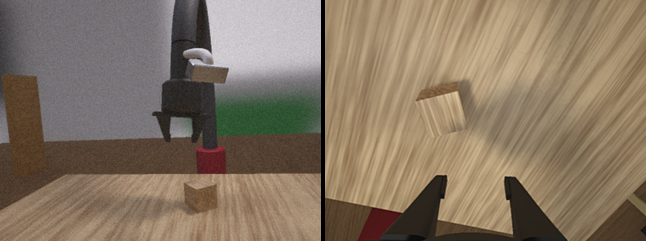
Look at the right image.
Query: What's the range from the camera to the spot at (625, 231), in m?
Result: 1.561 meters
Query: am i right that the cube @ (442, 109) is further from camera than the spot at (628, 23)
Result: no
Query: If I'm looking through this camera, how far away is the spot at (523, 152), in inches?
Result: 10.5 inches
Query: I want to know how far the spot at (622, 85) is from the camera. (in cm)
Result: 24.8 centimeters
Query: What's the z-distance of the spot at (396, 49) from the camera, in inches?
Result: 7.3 inches
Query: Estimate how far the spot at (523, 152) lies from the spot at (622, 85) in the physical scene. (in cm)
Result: 15.4 centimeters
